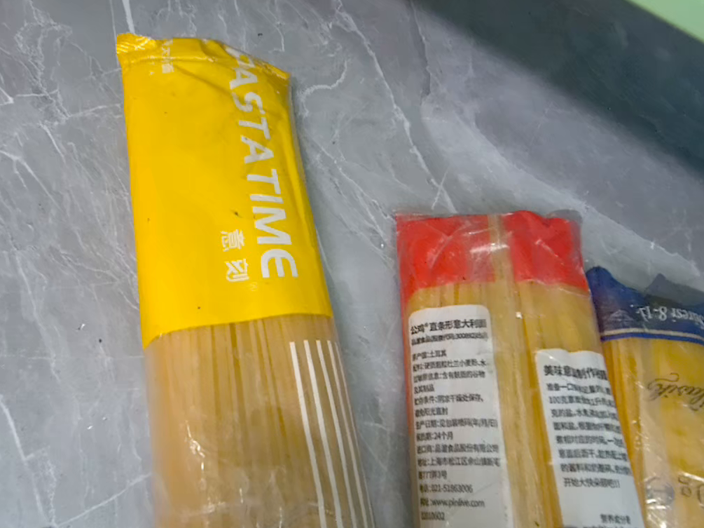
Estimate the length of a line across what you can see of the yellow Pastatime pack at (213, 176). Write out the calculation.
Physical size ≈ 7.7 cm
Edges: (131, 190), (299, 163)
Size in the image = √((299 − 131)² + (190 − 163)²) = 170 px
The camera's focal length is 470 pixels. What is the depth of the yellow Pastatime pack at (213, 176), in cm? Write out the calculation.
Depth = focal length × physical size / size in the image = 470 × 7.7 / 170 = 21.3 cm
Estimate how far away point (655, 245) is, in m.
0.262
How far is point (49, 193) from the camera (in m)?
0.227
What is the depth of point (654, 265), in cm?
25.6
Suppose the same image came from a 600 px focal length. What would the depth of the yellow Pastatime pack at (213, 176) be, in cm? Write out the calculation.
Depth = focal length × physical size / size in the image = 600 × 7.7 / 170 = 27.2 cm
